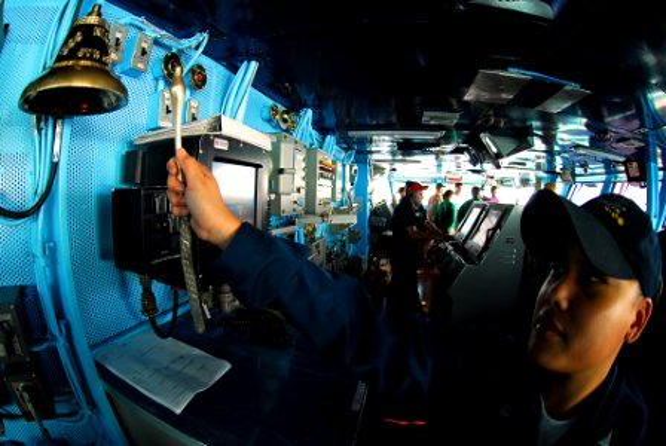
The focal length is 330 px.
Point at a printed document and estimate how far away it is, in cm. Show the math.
Position in the image: (162, 367)
Endpoints: (97, 353), (216, 379)
Apparent span = sqrt((216 - 97)**2 + (379 - 353)**2) = 122 px
True span ~ 25.5 cm
Depth = focal length * true span / apparent span = 330 * 25.5 / 122 = 69.0 cm
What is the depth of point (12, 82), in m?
0.641
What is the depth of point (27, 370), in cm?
63.2
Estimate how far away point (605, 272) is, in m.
0.407
